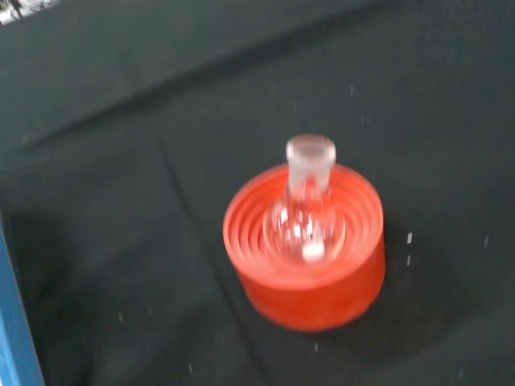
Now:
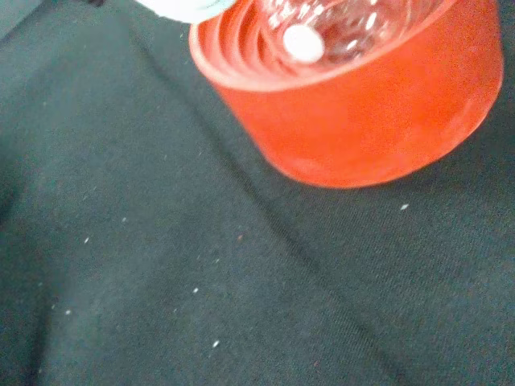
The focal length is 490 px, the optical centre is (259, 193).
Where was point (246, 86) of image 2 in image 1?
[250, 273]
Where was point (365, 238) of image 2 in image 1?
[293, 361]
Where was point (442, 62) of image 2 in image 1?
[346, 287]
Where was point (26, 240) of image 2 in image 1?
[77, 306]
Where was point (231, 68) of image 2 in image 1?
[240, 250]
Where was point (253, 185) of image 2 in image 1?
[235, 309]
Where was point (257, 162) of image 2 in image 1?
[240, 295]
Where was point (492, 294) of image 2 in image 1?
out of view
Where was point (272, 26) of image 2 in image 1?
[268, 233]
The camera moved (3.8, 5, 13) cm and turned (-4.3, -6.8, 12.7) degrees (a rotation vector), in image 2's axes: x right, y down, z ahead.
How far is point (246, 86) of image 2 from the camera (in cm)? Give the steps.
Same point in image 1: (250, 273)
Lens distortion: small
Without the rotation = (250, 273) rotated by (4.3, 6.8, -12.7) degrees = (321, 230)
Parallax in y = 230 - 86 = 144 px
Pixels from centre = 230 - 193 = 37 px
Depth = (focal length · move down - pixels from centre · move ahead) / parallax = (490 · 5 - 37 · 13) / 144 = (2450 - 481) / 144 = 1969 / 144 = 13.7 cm
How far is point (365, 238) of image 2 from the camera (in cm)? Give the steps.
Same point in image 1: (293, 361)
Lens distortion: small
Without the rotation = (293, 361) rotated by (4.3, 6.8, -12.7) degrees = (383, 306)
Parallax in y = 306 - 238 = 68 px
Pixels from centre = 306 - 193 = 113 px
Depth = (focal length · move down - pixels from centre · move ahead) / parallax = (490 · 5 - 113 · 13) / 68 = (2450 - 1469) / 68 = 981 / 68 = 14.4 cm
